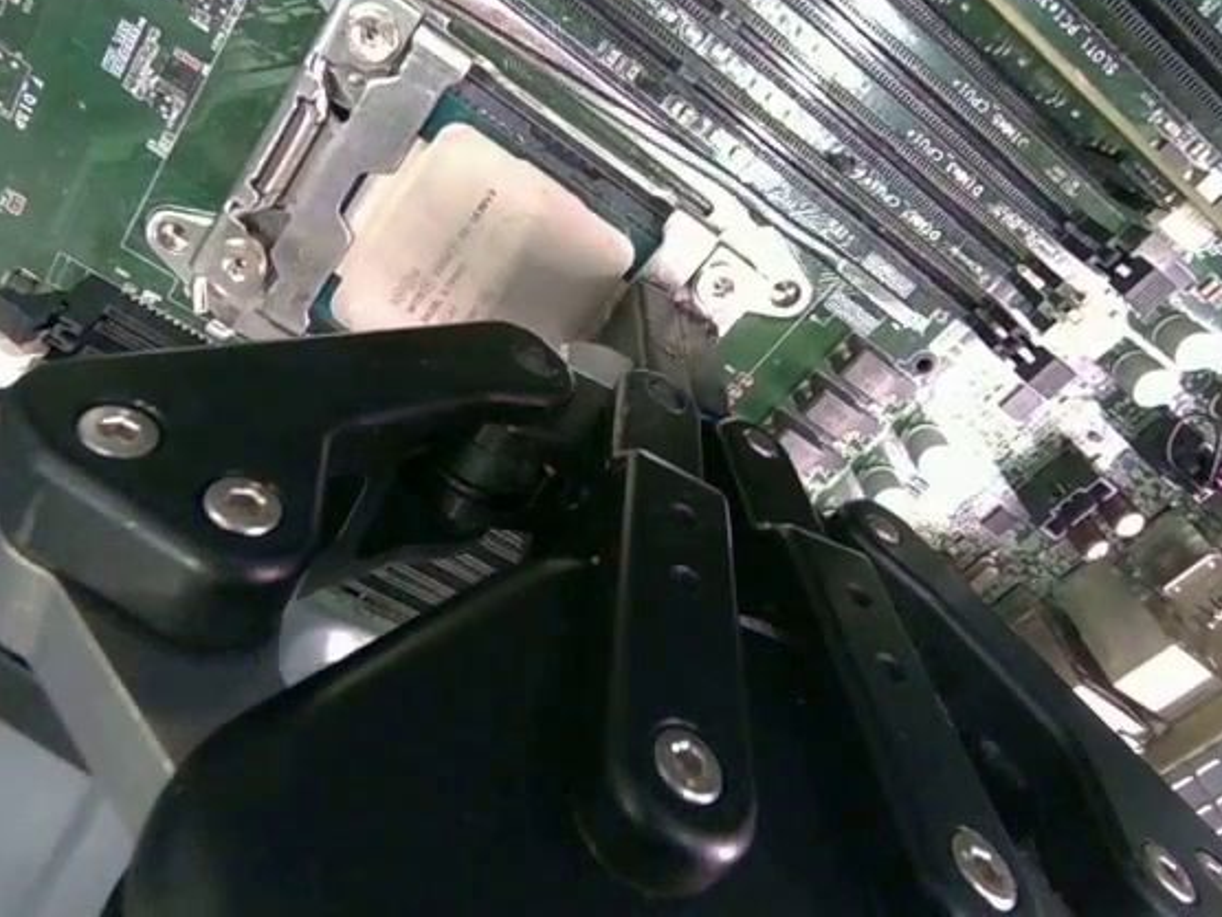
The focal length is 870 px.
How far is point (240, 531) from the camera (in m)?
0.07
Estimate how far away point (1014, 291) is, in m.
0.15
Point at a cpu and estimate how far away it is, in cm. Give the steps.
Location: (489, 236)
Edges: (370, 207), (594, 333)
Size in the image = √((594 - 370)² + (333 - 207)²) = 257 px
Actual size ≈ 4.4 cm
Distance = focal length · actual size / size in the image = 870 · 4.4 / 257 = 14.9 cm
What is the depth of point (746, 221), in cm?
15.2
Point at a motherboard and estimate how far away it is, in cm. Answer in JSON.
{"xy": [25, 58], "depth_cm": 14.0}
